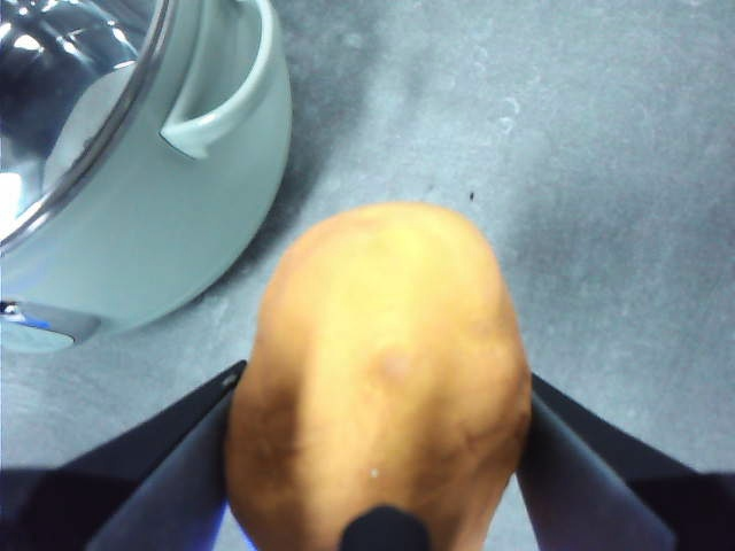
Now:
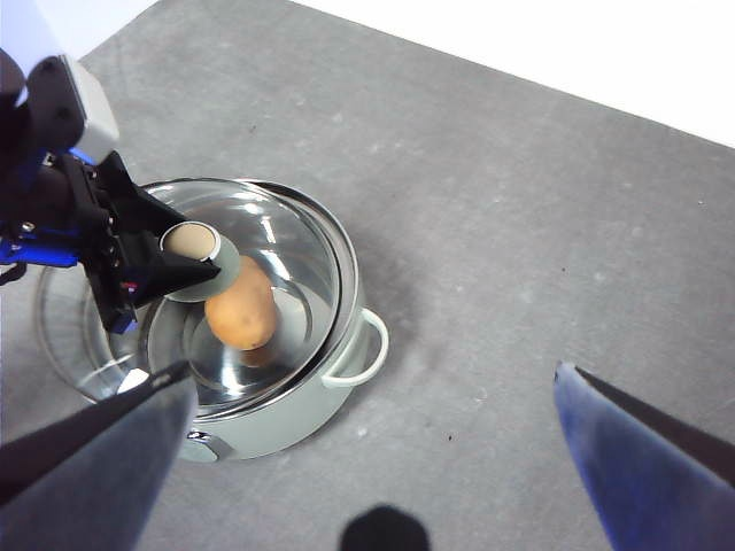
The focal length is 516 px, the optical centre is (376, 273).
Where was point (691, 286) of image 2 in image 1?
out of view
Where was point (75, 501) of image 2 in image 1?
on the gripper
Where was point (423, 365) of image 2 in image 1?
[399, 96]
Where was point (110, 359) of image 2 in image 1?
out of view
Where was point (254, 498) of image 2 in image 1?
[192, 375]
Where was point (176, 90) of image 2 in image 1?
out of view
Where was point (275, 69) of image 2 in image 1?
out of view
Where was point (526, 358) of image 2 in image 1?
[576, 21]
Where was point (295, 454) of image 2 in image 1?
[235, 295]
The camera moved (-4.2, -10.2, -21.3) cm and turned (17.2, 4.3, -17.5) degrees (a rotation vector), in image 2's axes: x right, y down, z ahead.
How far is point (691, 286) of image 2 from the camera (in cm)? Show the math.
Same point in image 1: out of view, so can't triangulate
Depth ≈ 57.9 cm
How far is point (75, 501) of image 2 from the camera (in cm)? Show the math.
Same point in image 1: it moves with the camera, so can't triangulate
Depth ≈ 8.4 cm
